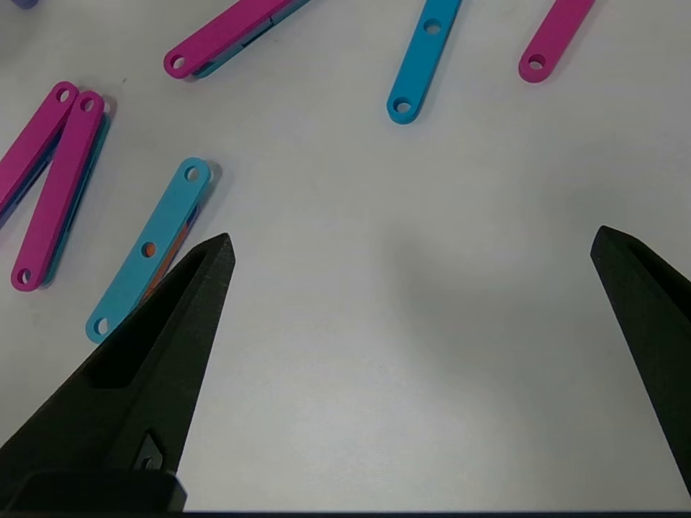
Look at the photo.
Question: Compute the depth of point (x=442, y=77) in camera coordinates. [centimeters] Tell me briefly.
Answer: Point (x=442, y=77) sits about 26.4 cm away.

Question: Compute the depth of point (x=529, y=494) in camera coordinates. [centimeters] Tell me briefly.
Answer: Point (x=529, y=494) sits about 21.4 cm away.

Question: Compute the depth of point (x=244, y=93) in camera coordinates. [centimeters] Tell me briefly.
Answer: Point (x=244, y=93) sits about 29.2 cm away.

